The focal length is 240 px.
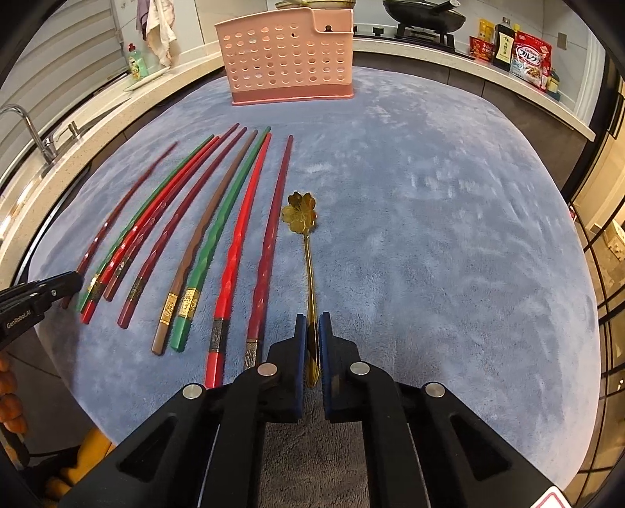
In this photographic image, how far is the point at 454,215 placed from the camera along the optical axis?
0.161 meters

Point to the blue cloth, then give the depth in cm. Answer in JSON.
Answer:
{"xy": [449, 234], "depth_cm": 15.2}

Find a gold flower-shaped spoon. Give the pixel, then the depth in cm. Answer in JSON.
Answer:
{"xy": [299, 213], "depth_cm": 15.9}

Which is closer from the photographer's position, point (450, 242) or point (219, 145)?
point (450, 242)

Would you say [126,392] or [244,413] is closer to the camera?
[244,413]

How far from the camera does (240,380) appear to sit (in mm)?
70

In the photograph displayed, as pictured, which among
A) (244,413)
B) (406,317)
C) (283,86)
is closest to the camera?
(244,413)

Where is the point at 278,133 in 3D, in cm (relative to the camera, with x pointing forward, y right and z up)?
(23.6, -3.9, 14.1)

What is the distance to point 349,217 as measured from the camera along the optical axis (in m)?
0.165

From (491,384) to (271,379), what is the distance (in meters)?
0.122

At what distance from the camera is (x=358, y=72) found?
1.270 ft

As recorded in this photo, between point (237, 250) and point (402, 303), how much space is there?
0.106 metres

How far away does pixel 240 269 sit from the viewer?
0.148 metres

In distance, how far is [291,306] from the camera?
13.4cm

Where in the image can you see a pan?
[425, 15]

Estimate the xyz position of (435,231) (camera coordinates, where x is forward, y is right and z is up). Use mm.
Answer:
(154, 85, 22)

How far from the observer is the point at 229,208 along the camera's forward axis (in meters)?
0.174

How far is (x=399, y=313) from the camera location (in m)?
0.127

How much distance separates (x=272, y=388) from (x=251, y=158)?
19.8cm

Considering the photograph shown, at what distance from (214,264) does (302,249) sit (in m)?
0.060
